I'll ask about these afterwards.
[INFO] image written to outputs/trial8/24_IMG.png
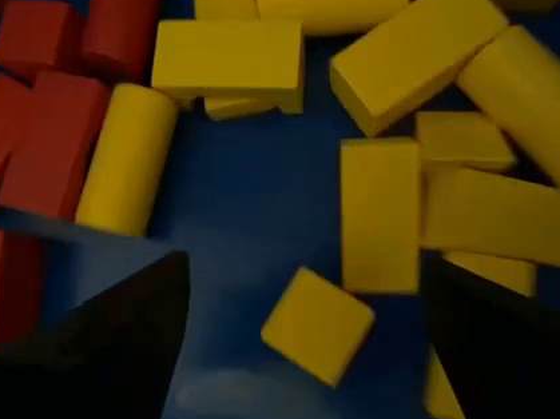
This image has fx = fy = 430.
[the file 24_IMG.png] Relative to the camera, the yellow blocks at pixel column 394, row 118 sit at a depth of 7 in.
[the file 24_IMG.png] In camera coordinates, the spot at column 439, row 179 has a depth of 7 in.
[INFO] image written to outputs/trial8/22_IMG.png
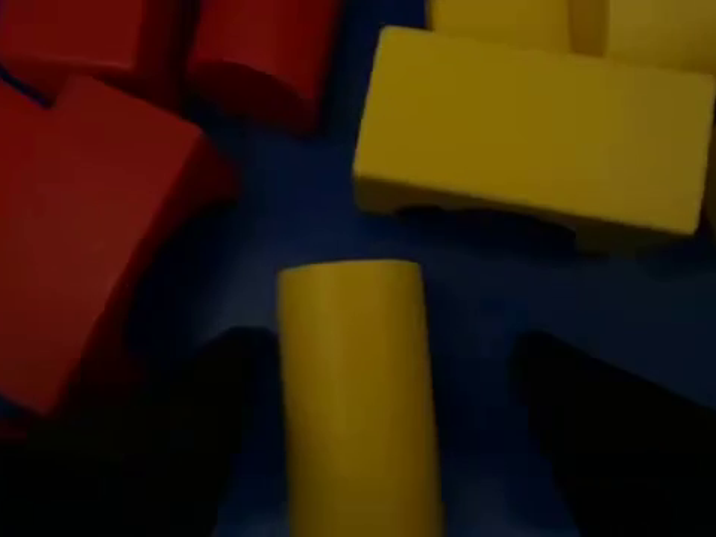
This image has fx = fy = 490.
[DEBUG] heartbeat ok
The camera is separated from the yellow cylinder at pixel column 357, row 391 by 3 in.
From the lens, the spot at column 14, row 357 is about 3 in away.
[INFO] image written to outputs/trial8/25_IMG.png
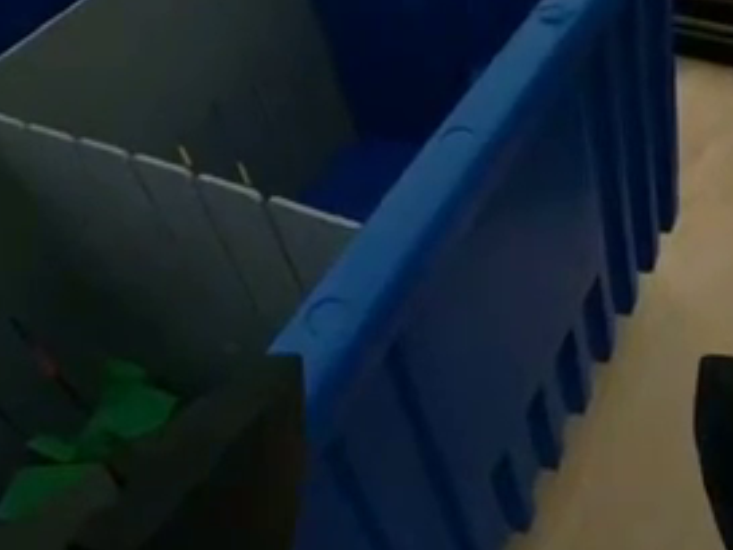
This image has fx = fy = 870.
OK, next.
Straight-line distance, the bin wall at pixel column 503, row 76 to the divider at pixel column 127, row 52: 10 in.
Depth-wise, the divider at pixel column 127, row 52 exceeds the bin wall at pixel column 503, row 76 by 8 in.
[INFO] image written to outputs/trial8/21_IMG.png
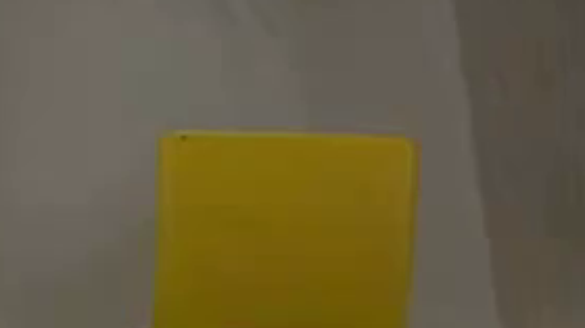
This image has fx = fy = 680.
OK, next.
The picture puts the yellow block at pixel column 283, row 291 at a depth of 3 in.
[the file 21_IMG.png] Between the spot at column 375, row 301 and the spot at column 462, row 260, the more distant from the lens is the spot at column 462, row 260.
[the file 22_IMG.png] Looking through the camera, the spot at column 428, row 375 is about 4 in away.
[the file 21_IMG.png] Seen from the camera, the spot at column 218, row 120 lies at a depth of 7 in.
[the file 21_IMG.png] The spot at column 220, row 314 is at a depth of 3 in.
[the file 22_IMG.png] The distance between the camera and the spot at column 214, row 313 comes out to 4 in.
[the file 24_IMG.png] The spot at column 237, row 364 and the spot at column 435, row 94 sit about 5 in from each other.
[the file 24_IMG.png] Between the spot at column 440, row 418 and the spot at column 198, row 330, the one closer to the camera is the spot at column 440, row 418.
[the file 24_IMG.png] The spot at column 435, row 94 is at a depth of 7 in.
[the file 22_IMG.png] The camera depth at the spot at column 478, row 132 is 3 in.
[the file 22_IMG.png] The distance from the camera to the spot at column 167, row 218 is 4 in.
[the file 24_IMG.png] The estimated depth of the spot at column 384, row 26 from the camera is 7 in.
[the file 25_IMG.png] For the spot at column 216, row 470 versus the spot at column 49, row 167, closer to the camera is the spot at column 216, row 470.
